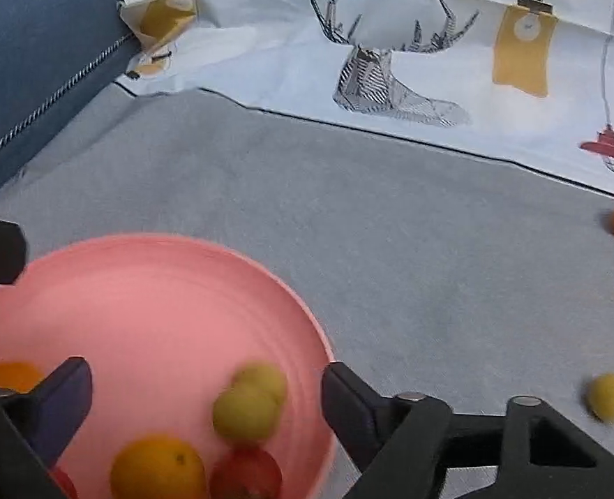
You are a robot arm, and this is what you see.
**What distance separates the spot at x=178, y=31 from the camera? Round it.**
That's 0.52 metres.

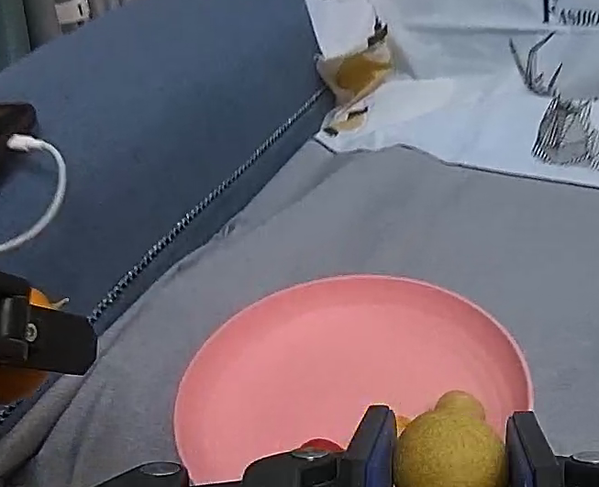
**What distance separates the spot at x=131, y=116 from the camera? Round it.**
That's 0.48 metres.

